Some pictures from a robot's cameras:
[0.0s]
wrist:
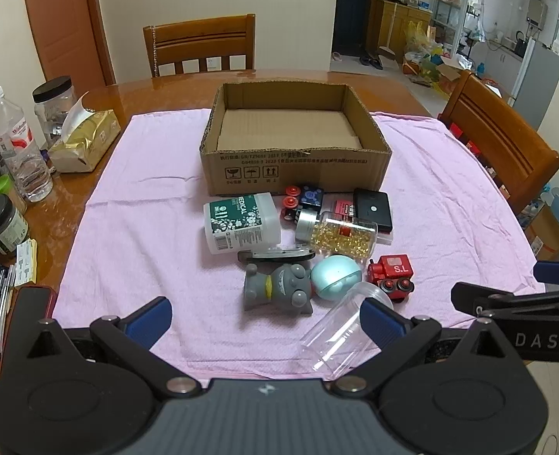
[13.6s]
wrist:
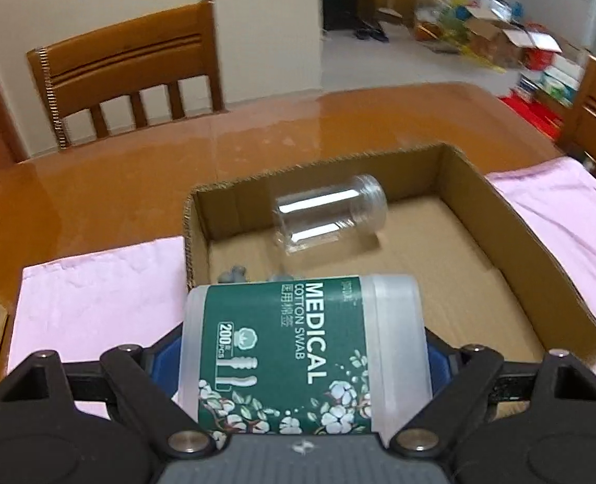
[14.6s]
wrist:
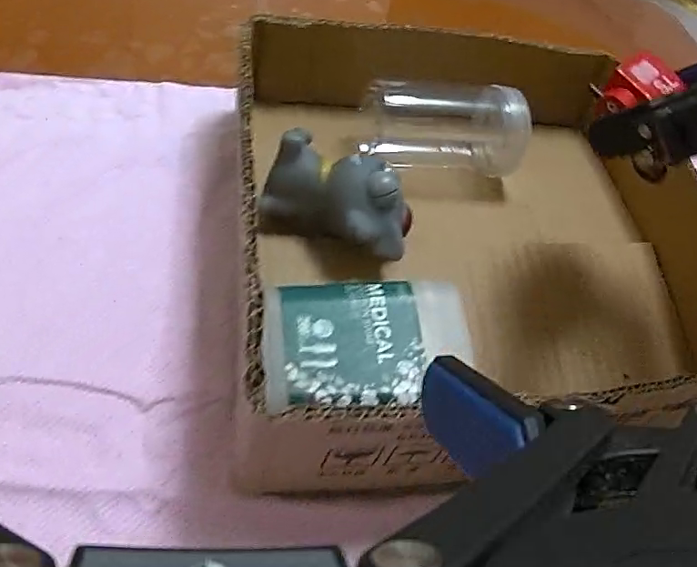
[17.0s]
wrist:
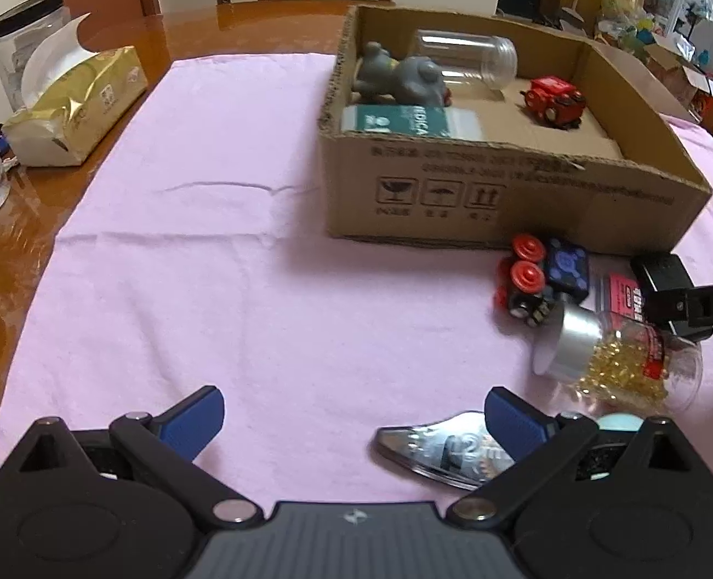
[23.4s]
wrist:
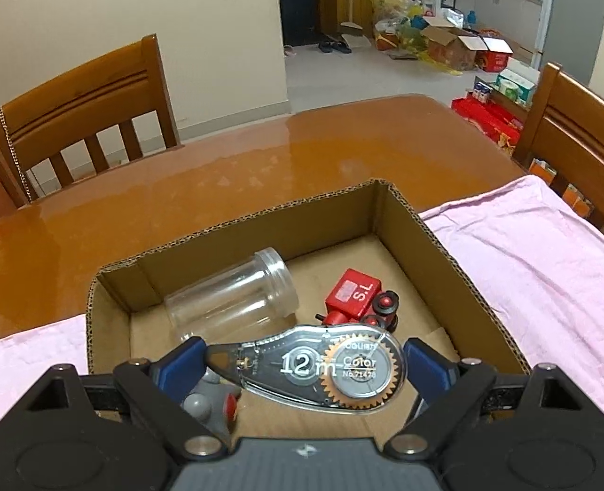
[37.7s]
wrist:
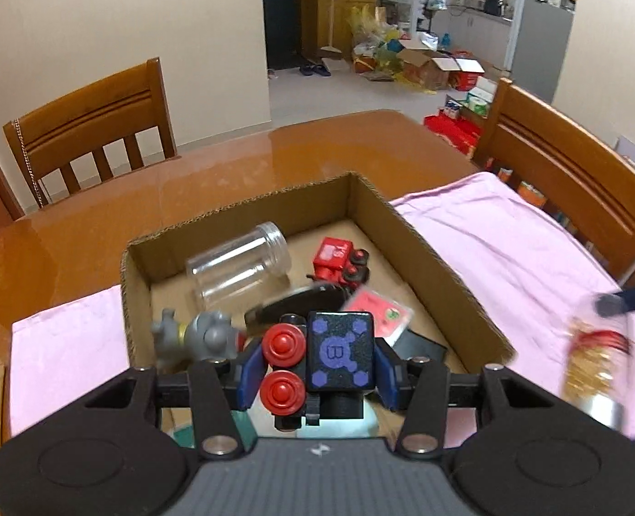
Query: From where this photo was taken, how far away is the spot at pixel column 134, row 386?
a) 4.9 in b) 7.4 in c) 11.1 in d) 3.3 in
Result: d) 3.3 in
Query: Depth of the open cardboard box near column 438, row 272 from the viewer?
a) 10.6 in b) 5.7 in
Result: a) 10.6 in
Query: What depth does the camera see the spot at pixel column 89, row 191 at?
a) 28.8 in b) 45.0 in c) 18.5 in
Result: c) 18.5 in
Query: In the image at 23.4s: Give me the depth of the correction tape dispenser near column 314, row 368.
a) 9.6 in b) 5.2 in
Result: b) 5.2 in
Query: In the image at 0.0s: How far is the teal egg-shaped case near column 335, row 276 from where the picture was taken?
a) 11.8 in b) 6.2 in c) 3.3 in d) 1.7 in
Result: a) 11.8 in
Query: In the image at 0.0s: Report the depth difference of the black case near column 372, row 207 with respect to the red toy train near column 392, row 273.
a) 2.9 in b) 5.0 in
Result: a) 2.9 in
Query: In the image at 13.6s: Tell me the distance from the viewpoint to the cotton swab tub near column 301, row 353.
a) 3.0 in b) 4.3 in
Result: b) 4.3 in
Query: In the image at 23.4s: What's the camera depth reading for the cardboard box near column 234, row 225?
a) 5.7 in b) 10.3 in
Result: b) 10.3 in
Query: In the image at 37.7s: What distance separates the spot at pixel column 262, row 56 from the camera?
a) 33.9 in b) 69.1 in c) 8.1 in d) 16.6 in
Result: b) 69.1 in
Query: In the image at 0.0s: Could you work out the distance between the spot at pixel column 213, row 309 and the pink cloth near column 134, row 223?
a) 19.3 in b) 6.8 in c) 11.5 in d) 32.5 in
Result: b) 6.8 in
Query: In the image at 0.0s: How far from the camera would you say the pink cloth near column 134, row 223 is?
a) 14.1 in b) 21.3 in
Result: a) 14.1 in
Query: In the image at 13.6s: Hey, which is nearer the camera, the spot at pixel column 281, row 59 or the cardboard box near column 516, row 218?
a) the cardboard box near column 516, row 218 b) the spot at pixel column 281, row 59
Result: a) the cardboard box near column 516, row 218
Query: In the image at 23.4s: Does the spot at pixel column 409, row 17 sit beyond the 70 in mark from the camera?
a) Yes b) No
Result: a) Yes
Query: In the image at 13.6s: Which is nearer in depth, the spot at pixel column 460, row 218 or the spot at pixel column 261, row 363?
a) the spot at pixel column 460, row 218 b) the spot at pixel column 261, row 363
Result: b) the spot at pixel column 261, row 363
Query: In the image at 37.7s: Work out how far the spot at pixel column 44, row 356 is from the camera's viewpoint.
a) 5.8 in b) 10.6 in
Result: b) 10.6 in
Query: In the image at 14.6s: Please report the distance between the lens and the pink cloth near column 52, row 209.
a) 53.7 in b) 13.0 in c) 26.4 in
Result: b) 13.0 in
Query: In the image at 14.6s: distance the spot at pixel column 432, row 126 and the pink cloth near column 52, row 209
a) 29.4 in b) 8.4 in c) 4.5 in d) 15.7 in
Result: b) 8.4 in
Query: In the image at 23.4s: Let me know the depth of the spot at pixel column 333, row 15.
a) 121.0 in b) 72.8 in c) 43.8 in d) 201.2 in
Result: a) 121.0 in
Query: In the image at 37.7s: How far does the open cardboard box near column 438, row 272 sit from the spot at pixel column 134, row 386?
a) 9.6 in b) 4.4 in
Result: a) 9.6 in
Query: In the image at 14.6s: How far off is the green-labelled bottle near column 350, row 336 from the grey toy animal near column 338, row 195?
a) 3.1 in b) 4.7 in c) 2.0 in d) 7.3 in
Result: a) 3.1 in
